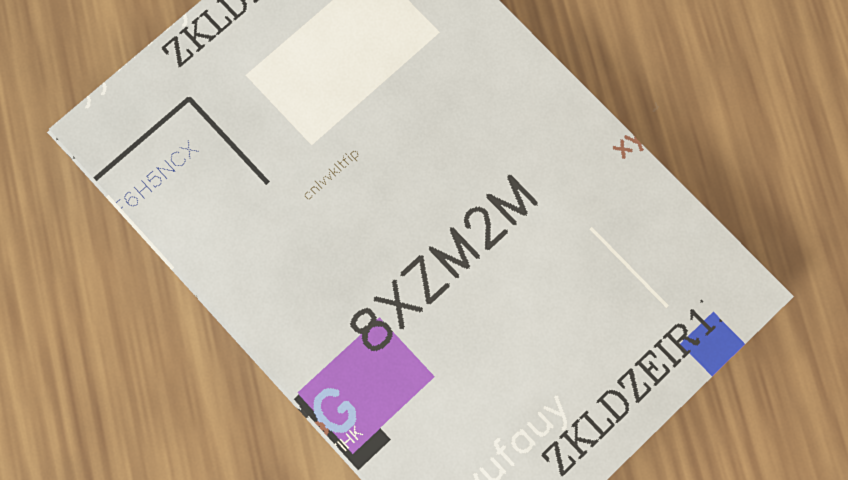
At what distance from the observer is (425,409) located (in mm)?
323

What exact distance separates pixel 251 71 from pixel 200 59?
0.015 m

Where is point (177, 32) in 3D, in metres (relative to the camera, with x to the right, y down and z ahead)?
(-0.072, -0.060, 0.343)

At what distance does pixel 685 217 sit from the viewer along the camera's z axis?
0.335m

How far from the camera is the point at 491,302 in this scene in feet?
1.080

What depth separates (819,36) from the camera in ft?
1.186

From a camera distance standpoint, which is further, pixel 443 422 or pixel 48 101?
pixel 48 101

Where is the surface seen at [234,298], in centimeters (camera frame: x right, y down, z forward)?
(-5.3, 1.6, 32.8)

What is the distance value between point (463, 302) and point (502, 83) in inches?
2.56

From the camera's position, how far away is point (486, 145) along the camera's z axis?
0.338 m

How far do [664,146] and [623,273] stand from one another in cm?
4.7

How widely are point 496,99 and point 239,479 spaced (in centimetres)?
13.1

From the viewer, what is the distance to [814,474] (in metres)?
0.336

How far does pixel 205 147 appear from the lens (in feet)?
1.104

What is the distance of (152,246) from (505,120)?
0.107 meters

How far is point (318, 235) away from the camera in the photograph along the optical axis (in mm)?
332

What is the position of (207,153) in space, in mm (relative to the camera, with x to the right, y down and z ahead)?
(-62, -25, 336)

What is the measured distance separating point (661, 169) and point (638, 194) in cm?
1.0

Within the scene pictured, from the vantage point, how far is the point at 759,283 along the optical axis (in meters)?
0.331

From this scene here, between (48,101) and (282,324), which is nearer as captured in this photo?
(282,324)
